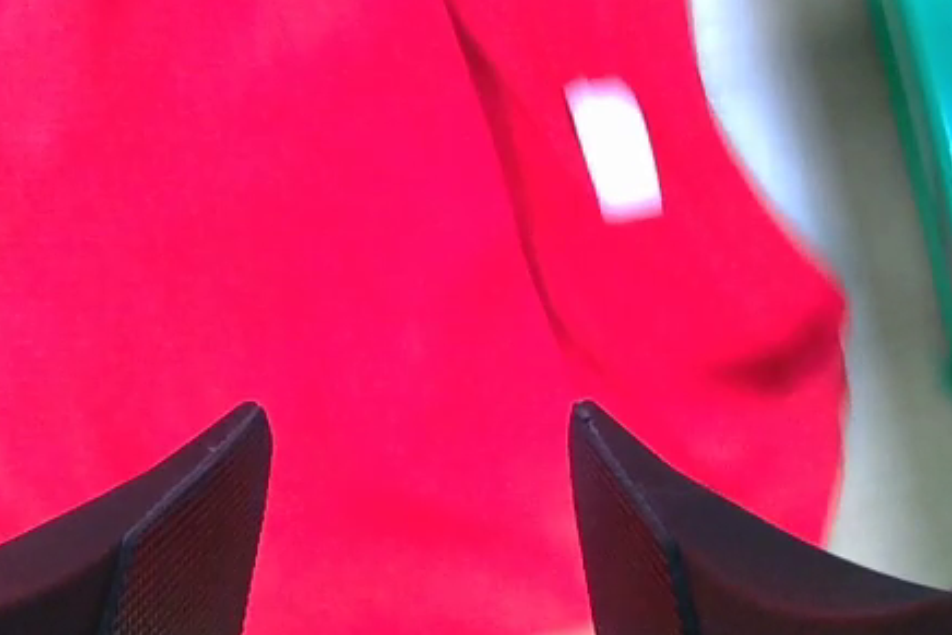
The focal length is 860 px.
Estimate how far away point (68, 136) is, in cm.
23.5
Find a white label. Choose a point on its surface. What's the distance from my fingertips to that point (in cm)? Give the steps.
Where the fingertips would meet: pixel (414, 423), depth ≈ 14.9 cm
White label: pixel (614, 147), depth ≈ 21.8 cm
Forward = object depth - fingertip depth = 21.8 - 14.9 = 6.9 cm
Right of the fingertips ≈ 4.8 cm
Down from the fingertips ≈ -6.1 cm
Distance = √(forward² + right² + down²) = √(6.9² + 4.8² + (-6.1)²) = 10.4 cm
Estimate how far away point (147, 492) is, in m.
0.104
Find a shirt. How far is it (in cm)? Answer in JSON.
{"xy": [182, 175], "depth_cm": 23.4}
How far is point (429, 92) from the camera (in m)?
0.221
